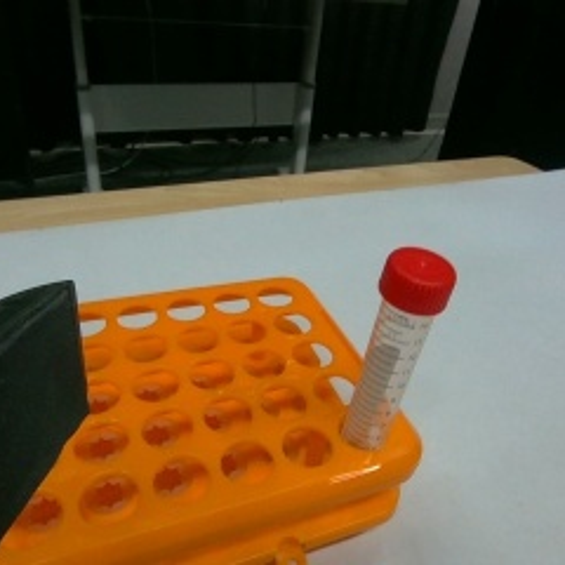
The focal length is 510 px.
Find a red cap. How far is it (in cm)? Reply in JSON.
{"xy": [420, 274], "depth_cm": 14.7}
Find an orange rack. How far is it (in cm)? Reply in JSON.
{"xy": [208, 474], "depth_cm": 16.9}
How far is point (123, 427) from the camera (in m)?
0.182
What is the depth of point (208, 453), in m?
0.176
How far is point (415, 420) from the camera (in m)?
0.261
